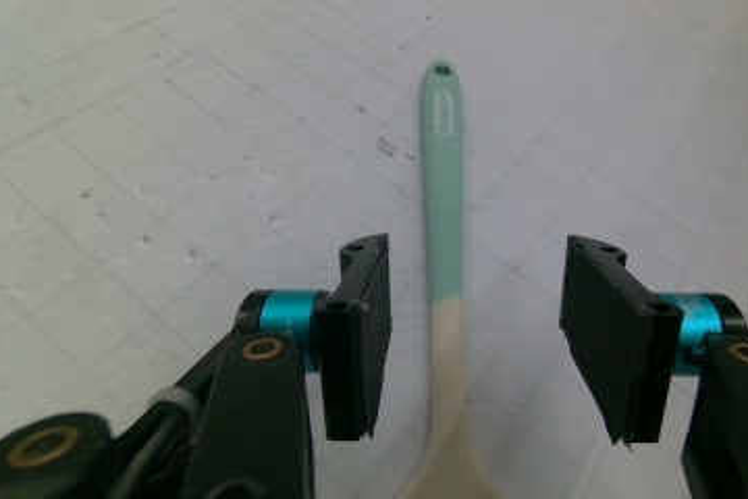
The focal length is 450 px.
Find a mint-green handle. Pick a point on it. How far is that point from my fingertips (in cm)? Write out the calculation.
Where the fingertips would meet: pixel (472, 279), depth ≈ 11.4 cm
Mint-green handle: pixel (441, 90), depth ≈ 17.9 cm
Ahead = object depth − fingertip depth = 17.9 − 11.4 = 6.5 cm
Right of the fingertips ≈ -0.7 cm
Down from the fingertips ≈ -7.1 cm
Straight-line distance = √(ahead² + right² + down²) = √(6.5² + (-0.7)² + (-7.1)²) = 9.7 cm
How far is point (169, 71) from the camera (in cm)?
16.8
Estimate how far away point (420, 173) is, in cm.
16.3
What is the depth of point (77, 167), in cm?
14.3
